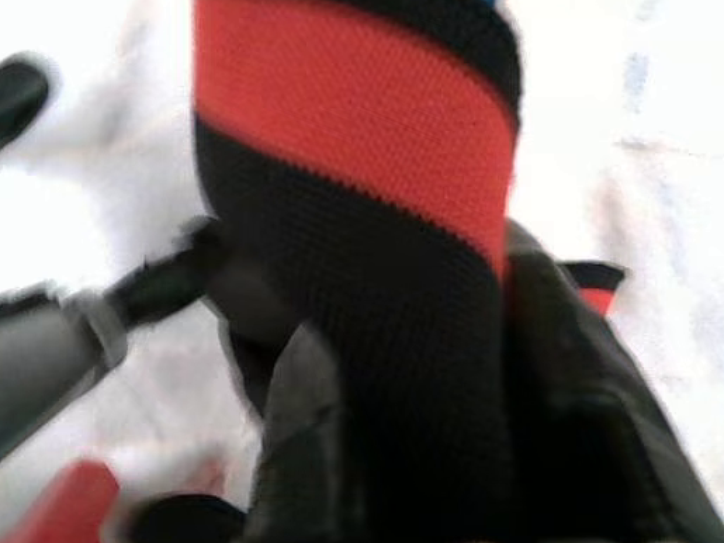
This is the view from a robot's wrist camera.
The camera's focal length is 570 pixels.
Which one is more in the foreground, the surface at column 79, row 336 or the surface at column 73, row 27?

the surface at column 79, row 336

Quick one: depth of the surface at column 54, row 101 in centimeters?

approx. 67.7 centimetres

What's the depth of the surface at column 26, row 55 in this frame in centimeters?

approx. 65.0 centimetres

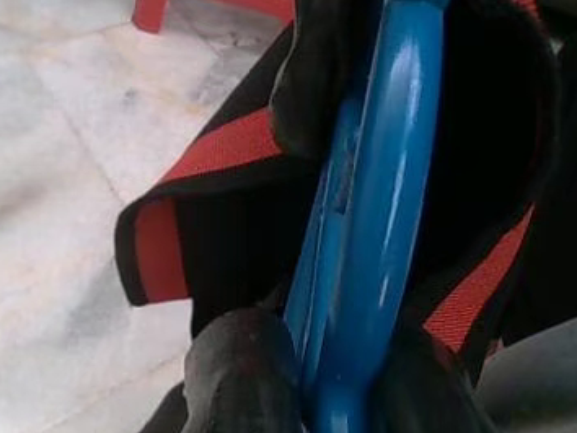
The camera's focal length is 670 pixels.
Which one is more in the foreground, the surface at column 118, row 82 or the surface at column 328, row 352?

the surface at column 328, row 352

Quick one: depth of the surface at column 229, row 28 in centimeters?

approx. 127.3 centimetres

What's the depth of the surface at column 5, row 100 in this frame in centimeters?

approx. 104.6 centimetres

